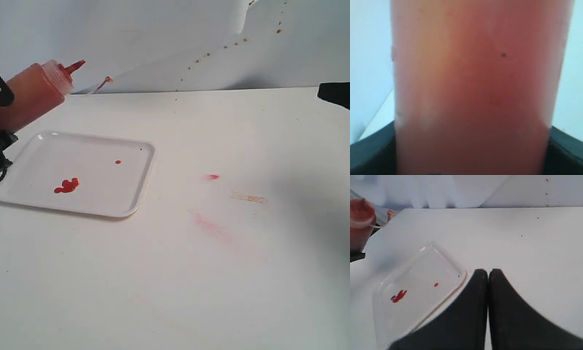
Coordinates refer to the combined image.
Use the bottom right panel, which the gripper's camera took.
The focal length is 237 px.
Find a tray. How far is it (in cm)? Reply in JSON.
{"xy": [448, 295], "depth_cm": 43.3}
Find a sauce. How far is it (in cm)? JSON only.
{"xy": [397, 296], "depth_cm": 53.2}
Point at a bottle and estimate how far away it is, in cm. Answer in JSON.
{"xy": [351, 228], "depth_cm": 48.7}
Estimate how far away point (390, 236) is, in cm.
94.6
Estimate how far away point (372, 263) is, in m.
0.811
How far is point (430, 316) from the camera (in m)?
0.414
